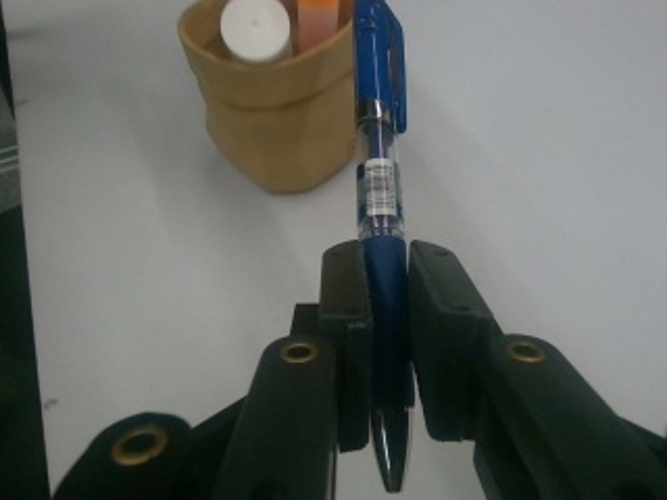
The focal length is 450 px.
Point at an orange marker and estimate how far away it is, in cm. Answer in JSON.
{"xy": [313, 26], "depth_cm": 17.4}
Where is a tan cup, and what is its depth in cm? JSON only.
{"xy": [280, 126], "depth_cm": 19.0}
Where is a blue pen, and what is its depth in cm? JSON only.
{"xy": [378, 55], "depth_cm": 11.3}
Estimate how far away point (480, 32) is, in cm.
31.0
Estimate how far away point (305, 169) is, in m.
0.22
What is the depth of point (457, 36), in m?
0.31
